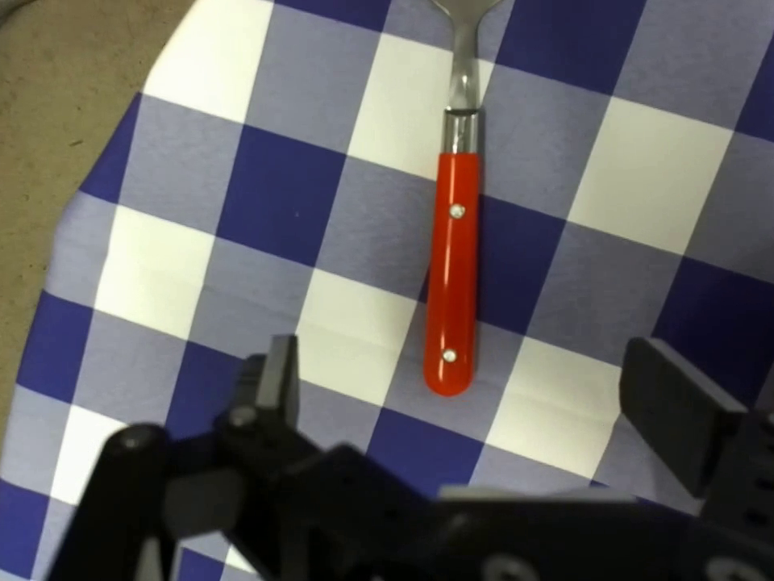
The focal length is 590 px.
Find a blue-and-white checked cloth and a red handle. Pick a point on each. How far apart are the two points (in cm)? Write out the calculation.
Blue-and-white checked cloth: at (673, 198), depth: about 20.0 cm
Red handle: at (455, 223), depth: about 20.1 cm
Difference across the image: about 7.4 cm
Depth difference = 20.1 - 20.0 = 0.1 cm
Distance = sqrt(difference across the image^2 + depth difference^2) = sqrt(7.4^2 + 0.1^2) = 7.4 cm
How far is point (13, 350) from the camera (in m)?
1.072
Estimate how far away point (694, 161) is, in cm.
19.8
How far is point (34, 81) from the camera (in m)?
0.974
